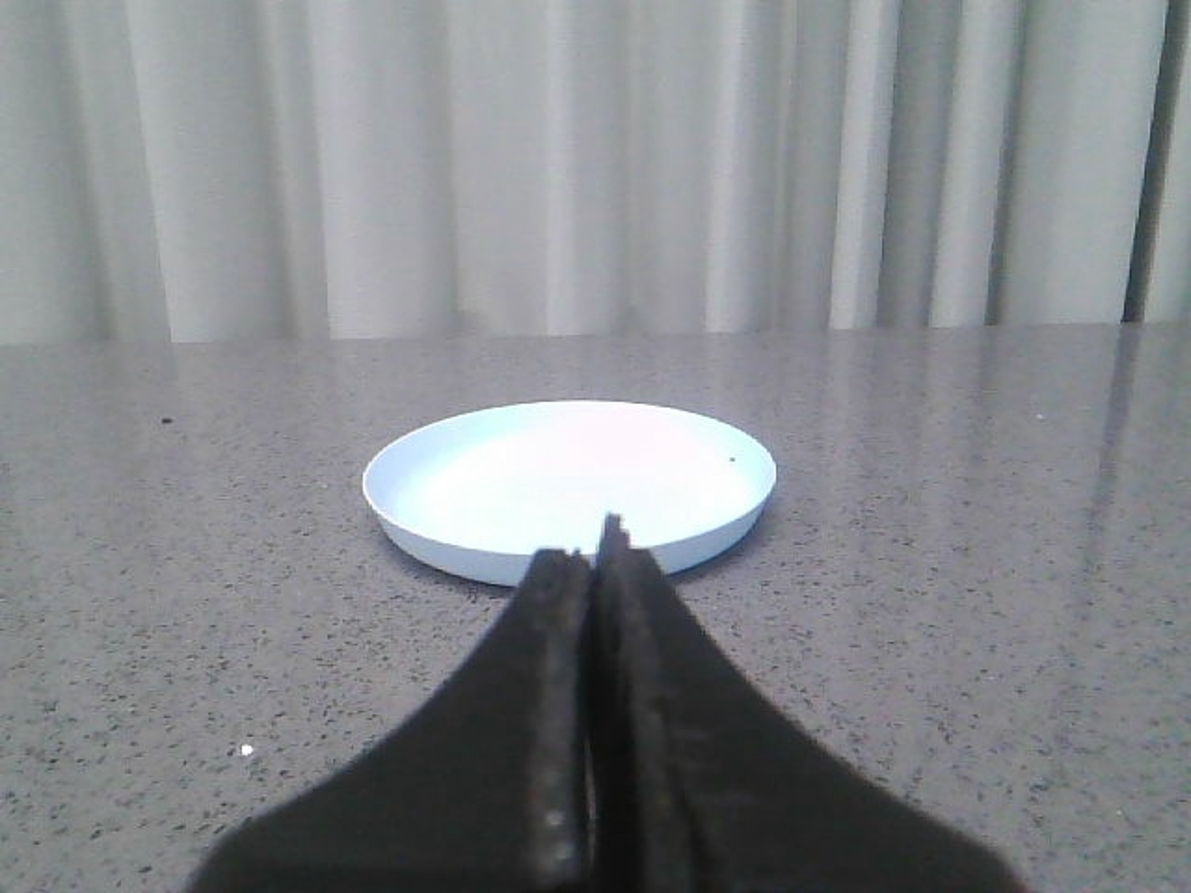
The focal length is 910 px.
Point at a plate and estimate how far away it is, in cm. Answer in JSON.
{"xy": [570, 484], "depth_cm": 44.6}
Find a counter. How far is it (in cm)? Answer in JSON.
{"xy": [968, 614], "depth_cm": 32.6}
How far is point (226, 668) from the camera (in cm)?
30.2
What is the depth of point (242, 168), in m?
0.724
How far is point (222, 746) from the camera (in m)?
0.264
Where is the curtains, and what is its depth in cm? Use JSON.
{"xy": [559, 170], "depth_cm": 71.0}
